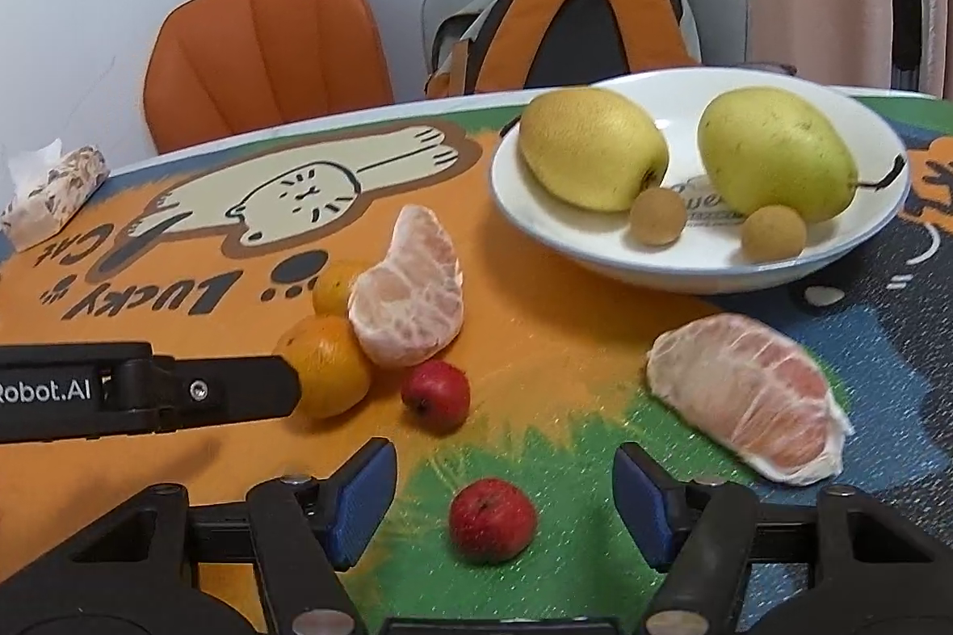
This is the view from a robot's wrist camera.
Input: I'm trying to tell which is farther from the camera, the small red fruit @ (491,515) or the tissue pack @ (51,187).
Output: the tissue pack
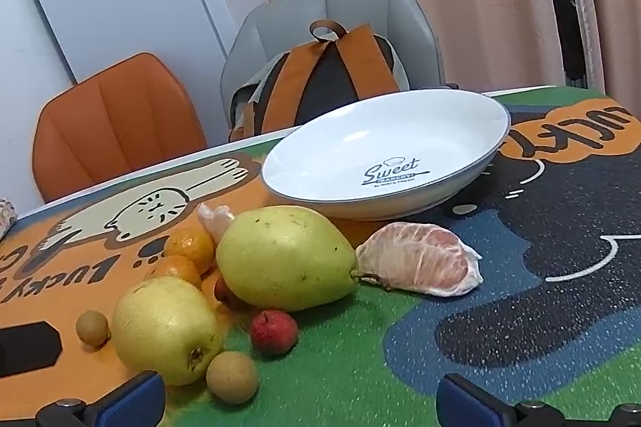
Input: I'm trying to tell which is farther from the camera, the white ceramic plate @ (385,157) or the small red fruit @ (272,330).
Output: the white ceramic plate
